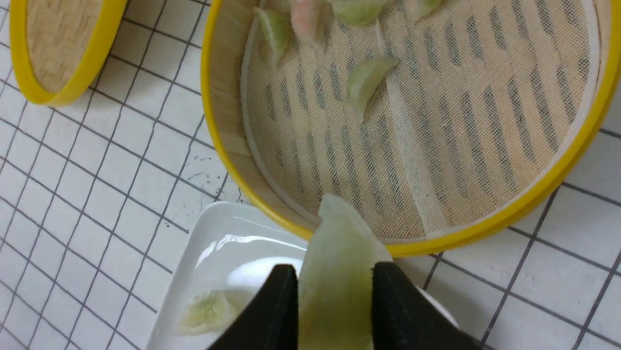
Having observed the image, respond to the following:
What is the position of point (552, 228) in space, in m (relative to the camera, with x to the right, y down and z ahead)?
(0.157, 0.032, 0.289)

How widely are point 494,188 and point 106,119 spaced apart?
339 mm

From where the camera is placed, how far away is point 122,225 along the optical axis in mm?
390

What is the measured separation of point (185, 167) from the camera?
0.368 metres

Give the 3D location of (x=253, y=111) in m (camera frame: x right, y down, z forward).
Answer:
(-0.044, -0.051, 0.328)

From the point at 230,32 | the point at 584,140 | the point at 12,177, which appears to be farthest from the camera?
the point at 12,177

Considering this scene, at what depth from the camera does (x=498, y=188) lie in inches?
10.52

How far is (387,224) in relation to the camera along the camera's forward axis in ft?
0.958

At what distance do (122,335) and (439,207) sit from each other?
0.297 metres

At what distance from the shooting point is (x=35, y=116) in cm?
44.3

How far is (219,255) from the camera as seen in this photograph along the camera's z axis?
1.114 feet

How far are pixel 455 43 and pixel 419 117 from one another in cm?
5.2

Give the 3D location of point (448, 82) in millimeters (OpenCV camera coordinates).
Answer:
(87, -63, 285)

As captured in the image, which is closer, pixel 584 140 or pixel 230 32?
pixel 584 140

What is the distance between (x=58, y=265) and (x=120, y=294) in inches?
3.12

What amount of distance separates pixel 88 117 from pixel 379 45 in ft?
0.929

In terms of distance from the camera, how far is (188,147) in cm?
36.9

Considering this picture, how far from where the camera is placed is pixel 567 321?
282 millimetres

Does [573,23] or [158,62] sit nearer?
[573,23]

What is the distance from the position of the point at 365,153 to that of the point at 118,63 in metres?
0.259

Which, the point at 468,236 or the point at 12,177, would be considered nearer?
the point at 468,236

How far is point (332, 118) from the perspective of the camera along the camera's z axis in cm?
31.4

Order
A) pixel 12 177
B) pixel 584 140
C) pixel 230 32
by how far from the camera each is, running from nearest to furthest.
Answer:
pixel 584 140
pixel 230 32
pixel 12 177
